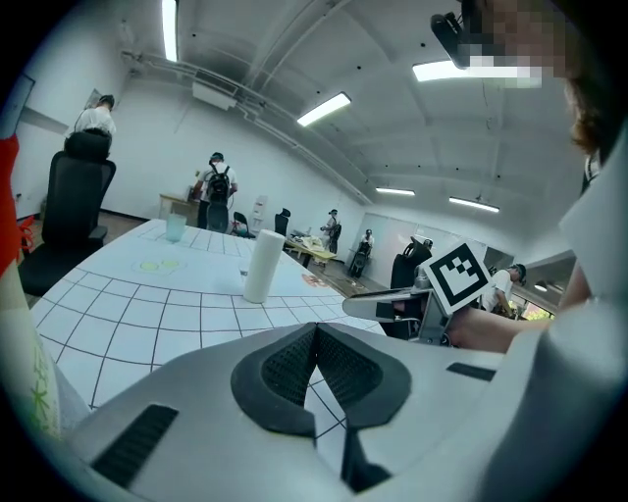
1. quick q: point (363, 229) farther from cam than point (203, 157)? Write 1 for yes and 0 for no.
1
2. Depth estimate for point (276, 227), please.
Depth: 11.1 feet.
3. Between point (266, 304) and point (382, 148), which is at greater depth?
Looks like point (382, 148).
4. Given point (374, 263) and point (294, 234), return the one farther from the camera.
Point (374, 263).
